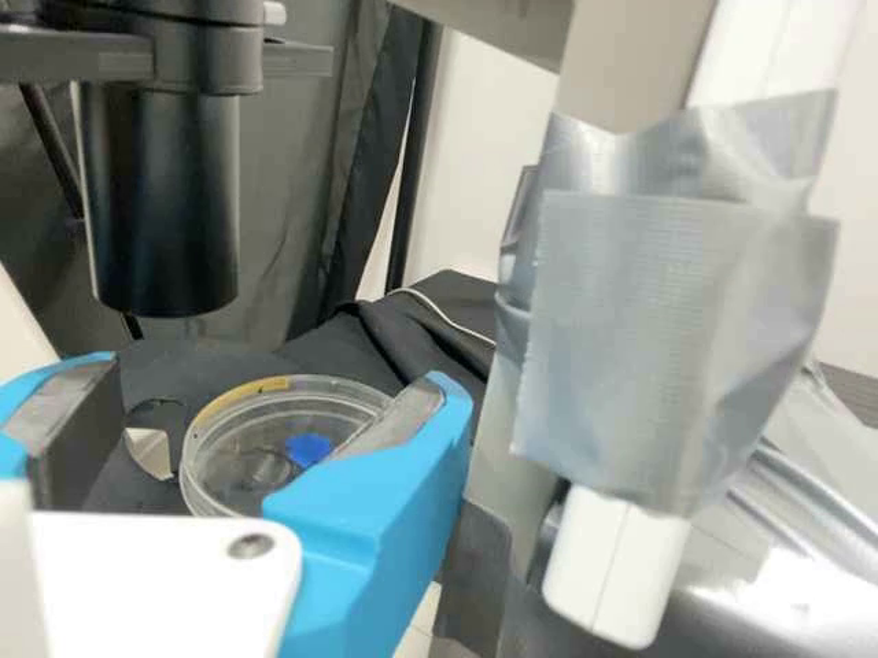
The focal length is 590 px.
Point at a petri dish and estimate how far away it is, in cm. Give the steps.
Location: (266, 431)
Edge pixels: (185, 500), (333, 377)
Span in the image = sqrt((333 - 185)^2 + (500 - 377)^2) = 192 px
Real span ≈ 8.2 cm
Depth = focal length * real span / span in the image = 590 * 8.2 / 192 = 25.2 cm
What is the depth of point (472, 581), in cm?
16.2
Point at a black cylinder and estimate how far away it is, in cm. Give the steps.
Location: (159, 151)
Edge pixels: (157, 92), (157, 315)
Span in the image = 315 - 92 = 223 px
Real span ≈ 6.9 cm
Depth = focal length * real span / span in the image = 590 * 6.9 / 223 = 18.3 cm
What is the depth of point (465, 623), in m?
0.168
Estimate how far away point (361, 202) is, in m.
1.143
